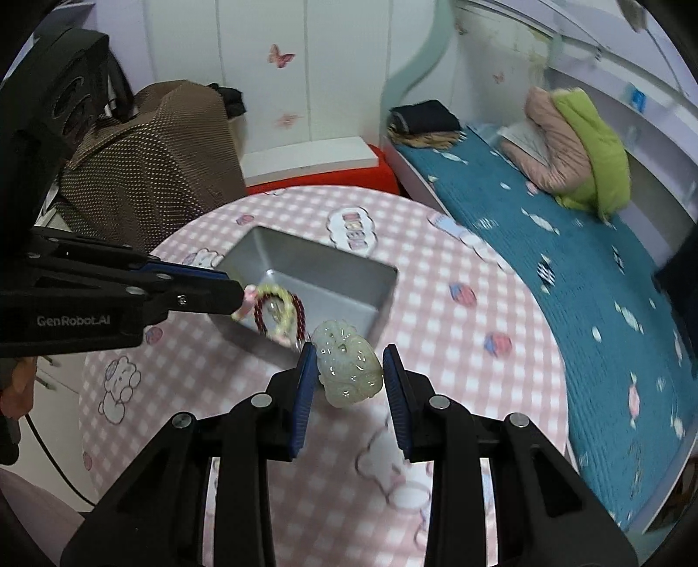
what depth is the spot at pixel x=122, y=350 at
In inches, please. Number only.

9.0

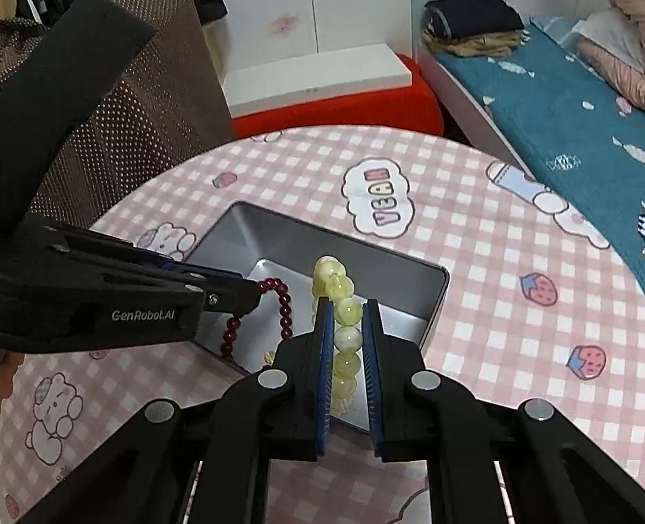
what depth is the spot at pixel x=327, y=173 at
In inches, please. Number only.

13.2

